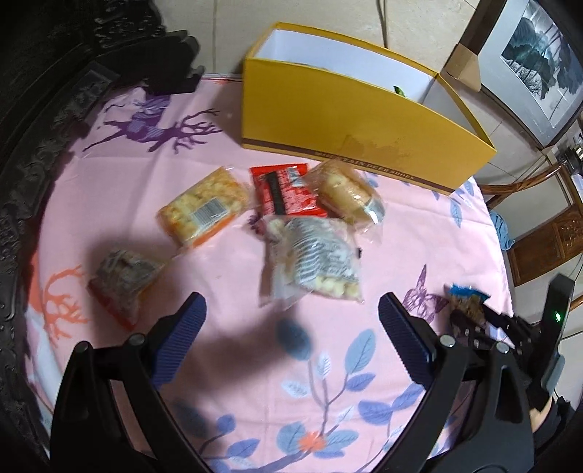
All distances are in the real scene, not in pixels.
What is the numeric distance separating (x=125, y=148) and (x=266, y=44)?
0.785 ft

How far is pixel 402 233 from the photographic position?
0.244 m

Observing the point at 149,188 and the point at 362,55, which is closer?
the point at 149,188

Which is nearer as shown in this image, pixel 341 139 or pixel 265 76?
pixel 265 76

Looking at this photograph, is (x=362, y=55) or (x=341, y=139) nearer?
(x=341, y=139)

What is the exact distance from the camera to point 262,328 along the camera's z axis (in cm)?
17.7

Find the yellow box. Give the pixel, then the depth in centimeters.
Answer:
(350, 142), 23.2 centimeters

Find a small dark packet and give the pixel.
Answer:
[124,280]

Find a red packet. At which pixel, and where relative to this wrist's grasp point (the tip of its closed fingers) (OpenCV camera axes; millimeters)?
[284, 193], offset (-6, -71, 79)

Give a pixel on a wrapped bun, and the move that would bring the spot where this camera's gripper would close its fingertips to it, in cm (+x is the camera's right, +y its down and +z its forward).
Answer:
(346, 193), offset (5.1, -7.0, 6.8)

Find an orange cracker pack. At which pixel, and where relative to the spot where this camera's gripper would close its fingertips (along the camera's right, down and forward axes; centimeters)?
[204, 211], offset (-7.4, -5.2, 5.2)

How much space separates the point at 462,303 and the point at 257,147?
1.029 feet

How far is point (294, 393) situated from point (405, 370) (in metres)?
0.115

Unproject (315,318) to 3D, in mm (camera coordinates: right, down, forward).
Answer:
(21, 77, 188)

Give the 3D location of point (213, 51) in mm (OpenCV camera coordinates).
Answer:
(-144, -337, 299)

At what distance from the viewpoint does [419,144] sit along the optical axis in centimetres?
21.5

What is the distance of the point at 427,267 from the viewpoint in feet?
0.755

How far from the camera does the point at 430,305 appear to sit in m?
0.210

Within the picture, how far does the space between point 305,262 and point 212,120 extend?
242 mm

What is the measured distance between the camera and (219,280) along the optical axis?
188 mm

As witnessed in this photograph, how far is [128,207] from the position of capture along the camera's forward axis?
7.79 inches

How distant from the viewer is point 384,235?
0.781 feet
